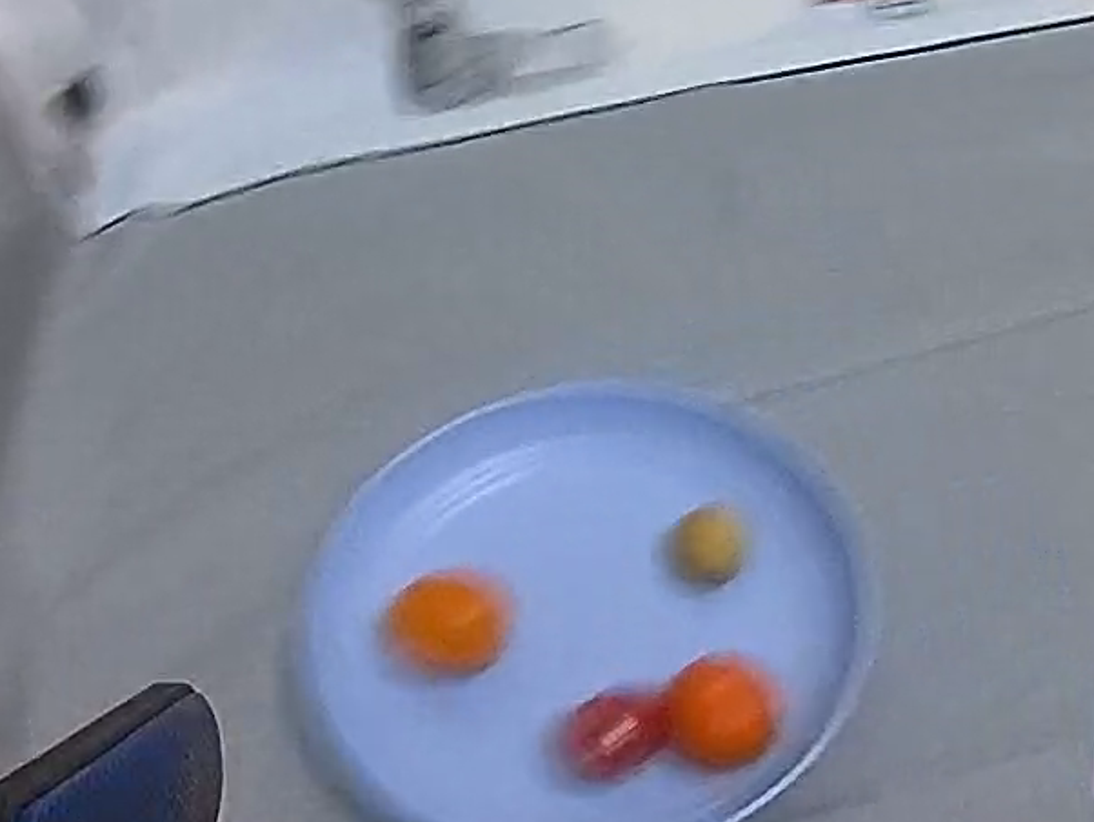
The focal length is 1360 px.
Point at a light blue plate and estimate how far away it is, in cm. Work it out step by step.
Pixel: (551, 491)
Endpoints: (303, 688), (865, 570)
Span in pixels = sqrt((865 - 303)^2 + (688 - 570)^2) = 574 px
Actual span: about 20.0 cm
Distance = focal length * actual span / span in pixels = 1360 * 20.0 / 574 = 47.4 cm
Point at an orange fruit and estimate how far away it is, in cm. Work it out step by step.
Pixel: (724, 713)
Endpoints: (721, 655), (721, 768)
Span in pixels = 768 - 655 = 113 px
Actual span: about 3.7 cm
Distance = focal length * actual span / span in pixels = 1360 * 3.7 / 113 = 44.5 cm
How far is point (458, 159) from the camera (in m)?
0.674
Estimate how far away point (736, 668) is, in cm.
43.7
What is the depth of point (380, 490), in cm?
50.1
